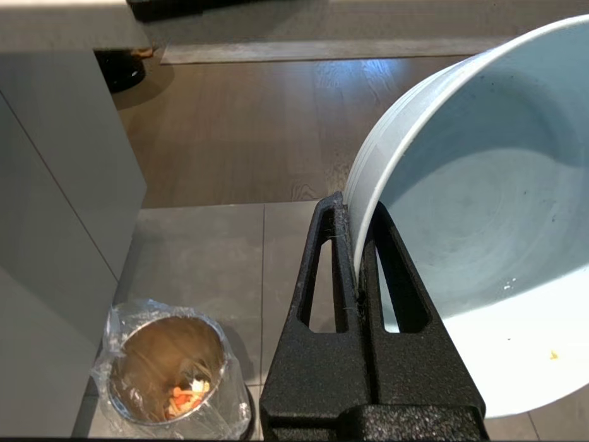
Question: Need the camera-distance difference: the spot at pixel (236, 328) minus the trash bin near (169, 369). Give it in cm.
Answer: ~21.8 cm

Question: How much distance lies between the trash bin near (169, 369) and the spot at pixel (278, 113), point to point (cm)?
Answer: ~117.3 cm

Question: How far into the scene is the spot at pixel (284, 112), counting from the camera (cm)?
Answer: ~173.2 cm

Question: Is the dish near (541, 203) more than 40 cm from where the picture was taken?
Answer: no

Question: So how far is the spot at pixel (322, 91) from the dish near (541, 203) (cm)?
Answer: ~174.0 cm

Question: Estimate how far from the lens the spot at pixel (322, 91) is. Give it in cm.
Answer: ~183.8 cm

